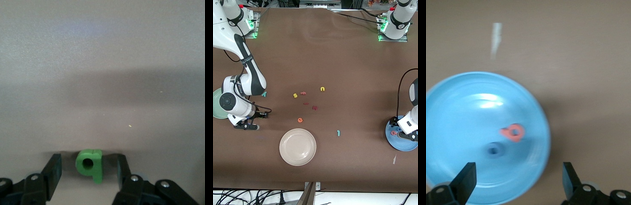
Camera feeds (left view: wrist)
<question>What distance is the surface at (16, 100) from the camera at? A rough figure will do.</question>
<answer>The camera is separated from the surface at (16, 100) by 15 centimeters.</answer>
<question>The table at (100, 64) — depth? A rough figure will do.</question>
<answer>From the viewpoint of this photo, the table at (100, 64) is 14 centimeters away.</answer>
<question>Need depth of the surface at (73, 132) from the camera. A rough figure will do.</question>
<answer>The surface at (73, 132) has a depth from the camera of 15 centimeters.</answer>
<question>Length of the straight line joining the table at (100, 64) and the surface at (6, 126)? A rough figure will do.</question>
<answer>Taking depth into account, the table at (100, 64) and the surface at (6, 126) are 11 centimeters apart.</answer>
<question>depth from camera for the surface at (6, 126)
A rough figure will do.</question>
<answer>The surface at (6, 126) has a depth from the camera of 16 centimeters.</answer>
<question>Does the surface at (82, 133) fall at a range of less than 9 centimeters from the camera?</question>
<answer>No</answer>
